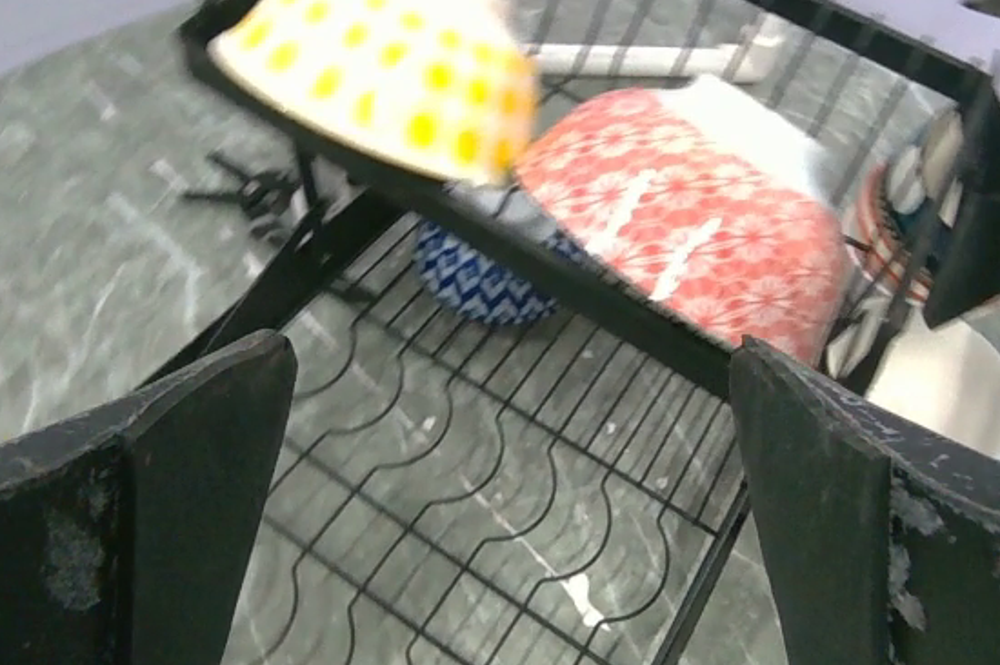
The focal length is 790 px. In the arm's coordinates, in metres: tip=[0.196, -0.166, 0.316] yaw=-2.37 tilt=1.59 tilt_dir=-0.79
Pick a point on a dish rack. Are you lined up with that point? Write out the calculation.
Dish rack: at (506, 558)
Spot straight below the gripper: below the image
Offset right in the image ≈ 0.023 m
Offset up in the image ≈ 0.065 m
Image right, in the arm's axes = (cos(yaw), sin(yaw)) = (cos(-2.37), sin(-2.37)) = (-0.717, -0.697)
Image up, in the arm's axes = (-sin(yaw), cos(yaw)) = (0.697, -0.717)
Move = offset right * image right + offset up * image up = 0.023 * (-0.717, -0.697) + 0.065 * (0.697, -0.717) = (0.029, -0.063) m
Target = tip + move = (0.196, -0.166) + (0.029, -0.063) = (0.225, -0.229) m
Distance to move = sqrt(0.029^2 + (-0.063)^2) = 0.069 m
Lined up (within 0.02 m)? 0.069 >= 0.02, so no
